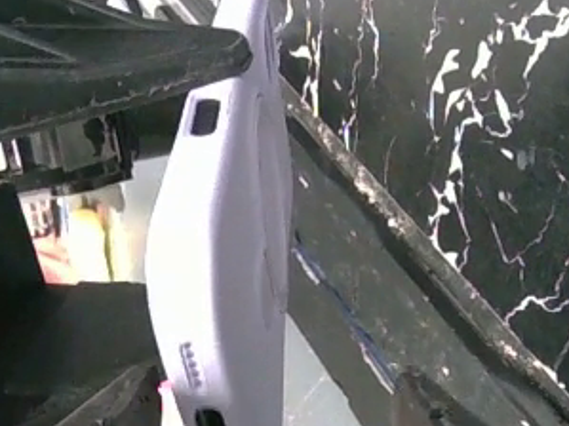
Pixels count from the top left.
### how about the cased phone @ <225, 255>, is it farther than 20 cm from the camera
no

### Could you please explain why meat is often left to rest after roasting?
Resting lets the juices settle back through the meat, so less is lost when it is carved.

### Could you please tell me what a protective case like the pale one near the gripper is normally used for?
It is normally used to protect a phone from scratches, bumps and drops.

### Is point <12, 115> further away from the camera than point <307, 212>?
no

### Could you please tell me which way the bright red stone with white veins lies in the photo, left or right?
The stone with white veins is on the right, but it is black or very dark rather than bright red.

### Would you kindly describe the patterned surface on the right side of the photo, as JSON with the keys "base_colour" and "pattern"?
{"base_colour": "black", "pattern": "irregular white veins, like marble"}

